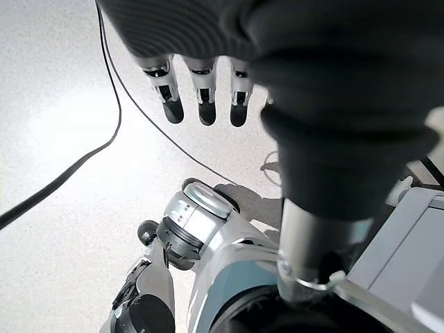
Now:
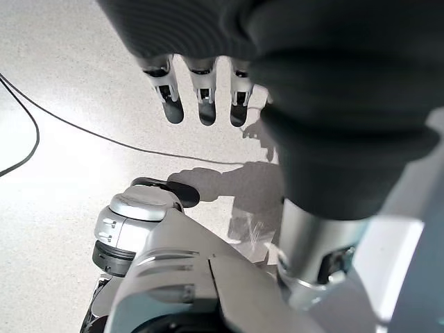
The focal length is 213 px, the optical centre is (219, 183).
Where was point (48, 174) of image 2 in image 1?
[121, 153]
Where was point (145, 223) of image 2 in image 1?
[212, 215]
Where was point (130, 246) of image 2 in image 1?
[194, 229]
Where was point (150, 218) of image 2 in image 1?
[217, 213]
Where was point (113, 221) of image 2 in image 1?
[187, 204]
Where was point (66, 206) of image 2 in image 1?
[125, 184]
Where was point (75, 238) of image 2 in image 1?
[122, 216]
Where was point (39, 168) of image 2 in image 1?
[116, 145]
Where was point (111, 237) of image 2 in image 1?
[181, 218]
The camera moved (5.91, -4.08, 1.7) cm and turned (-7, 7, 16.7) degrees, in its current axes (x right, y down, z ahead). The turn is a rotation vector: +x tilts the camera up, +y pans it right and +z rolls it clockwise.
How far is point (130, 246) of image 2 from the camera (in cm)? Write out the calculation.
In image 1: (194, 229)
Lens distortion: small
Corrected for the turn = (194, 229) rotated by (7, -7, -16.7) degrees = (179, 212)
Parallax in x = 179 - 130 = 49 px
Pixels from centre = 179 - 219 = -40 px
Depth = (focal length * move right - pixels from centre * move ahead) / parallax = (213 * 5.91 - (-40) * 1.7) / 49 = (1258.83 - (-68)) / 49 = 1326.83 / 49 = 27.1 cm
